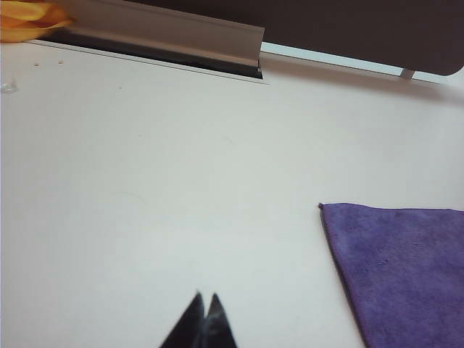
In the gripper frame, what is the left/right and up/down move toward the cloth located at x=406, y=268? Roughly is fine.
right: 13 cm and down: 10 cm

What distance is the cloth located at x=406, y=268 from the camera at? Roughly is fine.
25 cm

